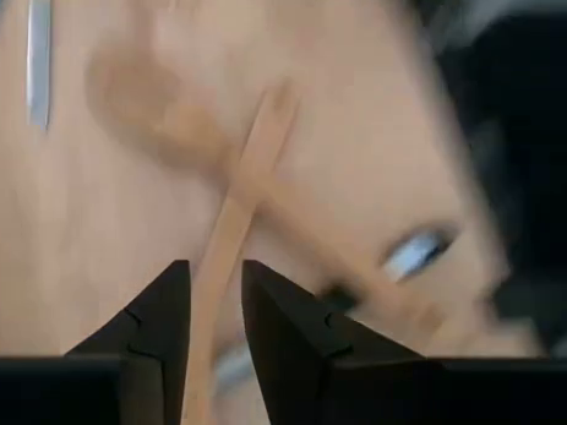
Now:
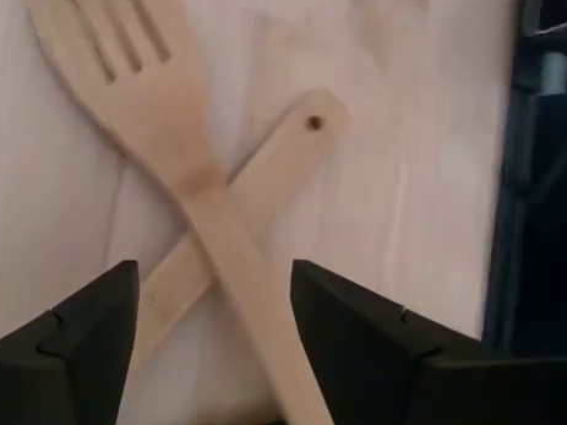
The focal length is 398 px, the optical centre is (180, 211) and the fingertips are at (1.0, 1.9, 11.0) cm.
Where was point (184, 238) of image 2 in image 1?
[228, 195]
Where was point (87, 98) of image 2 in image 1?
[142, 141]
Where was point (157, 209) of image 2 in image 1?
[208, 188]
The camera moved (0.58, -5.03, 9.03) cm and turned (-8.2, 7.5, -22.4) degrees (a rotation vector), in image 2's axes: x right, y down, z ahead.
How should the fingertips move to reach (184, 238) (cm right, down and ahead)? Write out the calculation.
Same point in image 1: (228, 195)
Lens distortion: small
Corrected for the turn = (228, 195) rotated by (8.2, -7.5, 22.4) degrees = (191, 149)
Shift in y = 149 - 238 = -89 px
Pixels from centre = 149 - 211 = -62 px
Depth = (focal length * move down - pixels from centre * move ahead) / shift = (398 * (-5.03) - (-62) * 9.03) / (-89) = (-2001.94 - (-559.86)) / (-89) = -1442.08 / (-89) = 16.2 cm
Right of the camera = (x - centre x) * depth / focal length = (184 - 180) * 16.2 / 398 = 0.2 cm
Down from the camera = (y - centre y) * depth / focal length = (238 - 211) * 16.2 / 398 = 1.1 cm
Offset = (right, down, depth) - fingertips = (0.2, 1.1, 16.2) - (1.0, 1.9, 11.0) = (-0.8, -0.8, 5.2) cm
Between the fingers? no
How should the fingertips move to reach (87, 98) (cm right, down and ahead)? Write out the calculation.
Same point in image 1: (142, 141)
Lens distortion: small
Corrected for the turn = (142, 141) rotated by (8.2, -7.5, 22.4) degrees = (130, 60)
Shift in x = 130 - 87 = 43 px
Pixels from centre = 130 - 180 = -50 px
Depth = (focal length * move right - pixels from centre * move ahead) / shift = (398 * 0.58 - (-50) * 9.03) / 43 = (230.84 - (-451.5)) / 43 = 682.34 / 43 = 15.9 cm
Right of the camera = (x - centre x) * depth / focal length = (87 - 180) * 15.9 / 398 = -3.7 cm
Down from the camera = (y - centre y) * depth / focal length = (98 - 211) * 15.9 / 398 = -4.5 cm
Offset = (right, down, depth) - fingertips = (-3.7, -4.5, 15.9) - (1.0, 1.9, 11.0) = (-4.7, -6.4, 4.9) cm
Between the fingers? no
